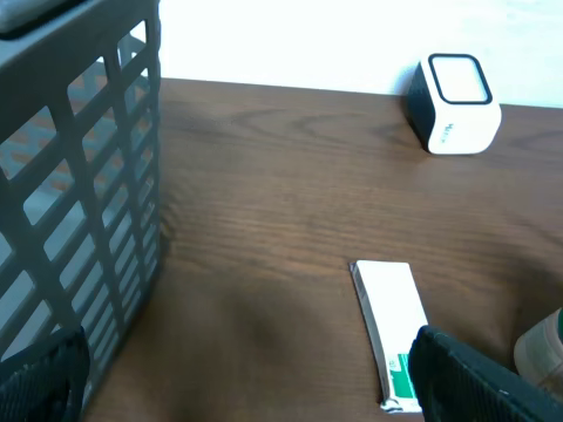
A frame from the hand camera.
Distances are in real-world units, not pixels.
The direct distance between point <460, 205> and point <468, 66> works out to 193 millimeters.
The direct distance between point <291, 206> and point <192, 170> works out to 125 millimeters.
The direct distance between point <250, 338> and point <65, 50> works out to 269 millimeters.
